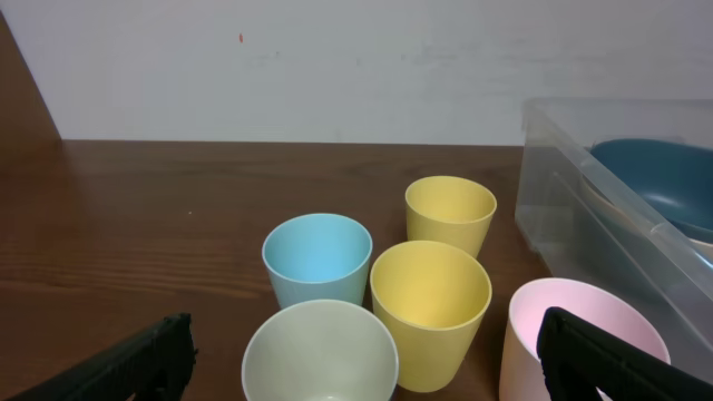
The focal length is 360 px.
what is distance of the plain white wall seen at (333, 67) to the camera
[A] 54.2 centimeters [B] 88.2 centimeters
A
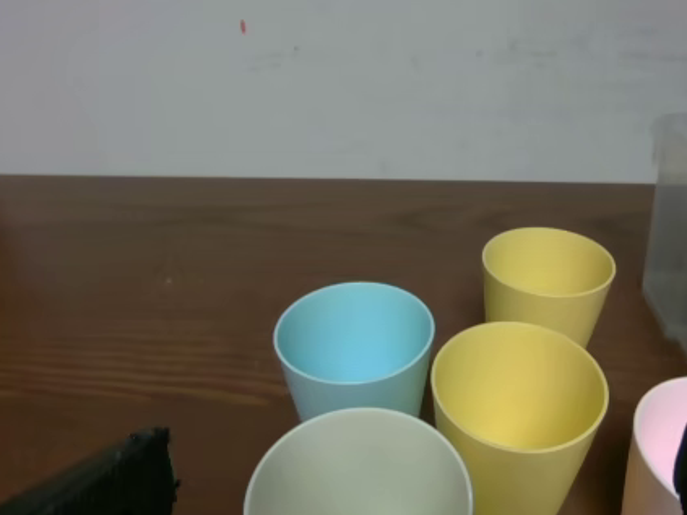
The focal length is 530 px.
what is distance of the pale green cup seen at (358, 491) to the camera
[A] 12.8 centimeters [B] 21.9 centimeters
B
